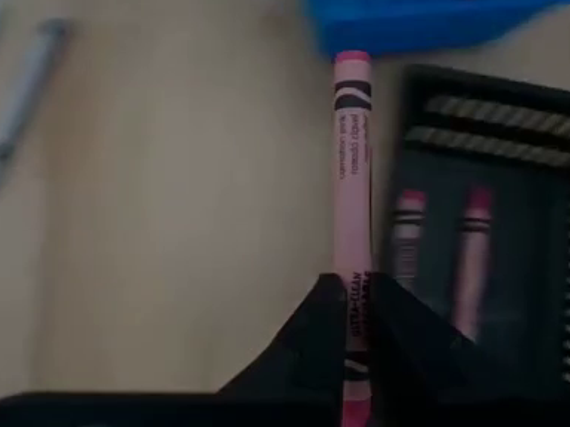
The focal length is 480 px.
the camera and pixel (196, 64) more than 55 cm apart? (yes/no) No
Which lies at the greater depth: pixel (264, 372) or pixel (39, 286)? Pixel (39, 286)
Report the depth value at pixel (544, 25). Roughly 23.6 cm
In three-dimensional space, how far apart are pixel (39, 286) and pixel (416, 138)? Roughly 17.3 cm
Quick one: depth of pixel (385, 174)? Roughly 22.0 cm
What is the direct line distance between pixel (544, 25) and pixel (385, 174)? Roughly 11.6 cm
